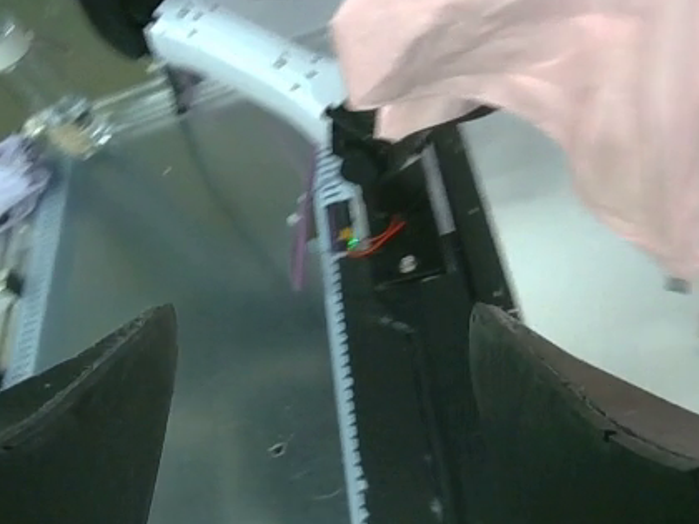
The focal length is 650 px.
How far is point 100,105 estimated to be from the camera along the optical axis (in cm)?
87.2

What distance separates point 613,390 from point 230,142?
726 mm

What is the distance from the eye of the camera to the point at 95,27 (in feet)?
1.88

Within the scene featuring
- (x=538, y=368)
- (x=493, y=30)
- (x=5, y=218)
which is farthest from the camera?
(x=5, y=218)

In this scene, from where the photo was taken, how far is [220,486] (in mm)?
558

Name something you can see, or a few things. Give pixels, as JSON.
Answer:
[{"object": "canopy", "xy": [653, 39]}]

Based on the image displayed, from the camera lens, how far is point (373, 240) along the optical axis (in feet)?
2.08

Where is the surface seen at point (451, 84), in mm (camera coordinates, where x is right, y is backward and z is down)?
(40, -253, -69)

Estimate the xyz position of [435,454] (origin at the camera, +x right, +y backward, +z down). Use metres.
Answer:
(0.067, -0.515, 0.151)

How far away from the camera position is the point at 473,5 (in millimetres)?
218

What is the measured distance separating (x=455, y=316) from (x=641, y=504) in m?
0.50

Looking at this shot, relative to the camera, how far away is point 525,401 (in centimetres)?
10.9

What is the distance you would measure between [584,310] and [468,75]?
0.34 metres

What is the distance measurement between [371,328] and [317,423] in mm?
96

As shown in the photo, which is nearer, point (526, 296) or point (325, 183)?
point (526, 296)

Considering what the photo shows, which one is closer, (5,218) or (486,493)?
(486,493)

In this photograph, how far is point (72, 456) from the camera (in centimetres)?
8.8

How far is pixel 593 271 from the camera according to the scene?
0.55 metres
